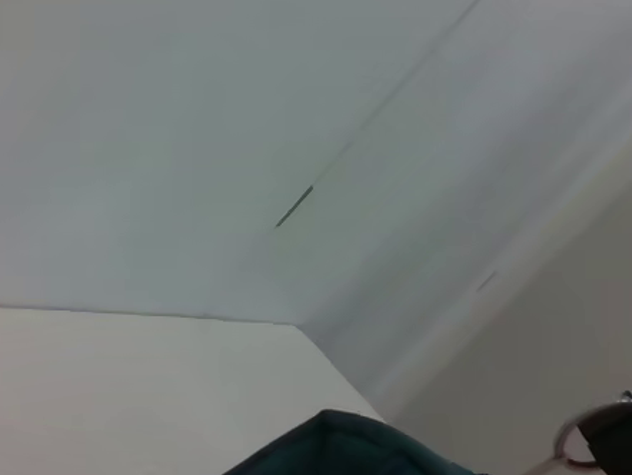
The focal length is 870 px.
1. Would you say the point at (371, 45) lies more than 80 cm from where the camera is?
No.
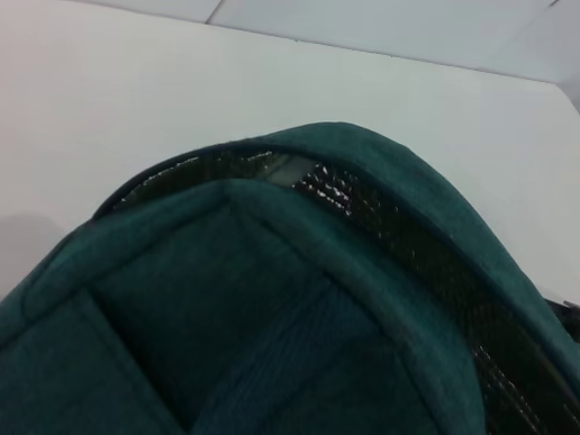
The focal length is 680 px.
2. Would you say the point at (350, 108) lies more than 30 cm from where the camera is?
Yes.
